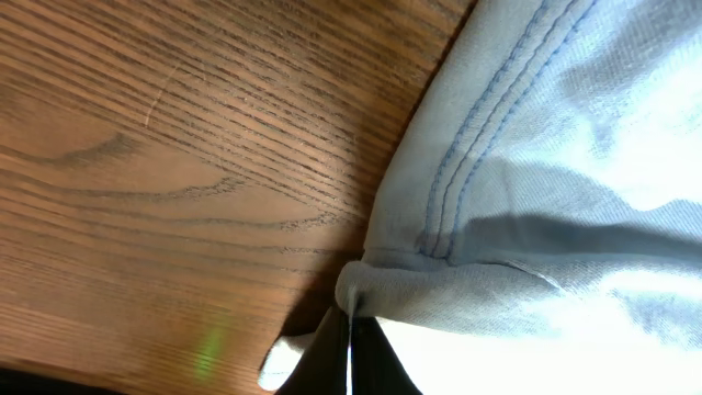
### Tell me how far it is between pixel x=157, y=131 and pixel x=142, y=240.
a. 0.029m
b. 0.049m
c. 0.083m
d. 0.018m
b.

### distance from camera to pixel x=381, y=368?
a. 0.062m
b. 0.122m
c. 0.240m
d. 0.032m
a.

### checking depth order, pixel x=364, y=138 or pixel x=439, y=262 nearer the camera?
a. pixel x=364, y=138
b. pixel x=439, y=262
a.

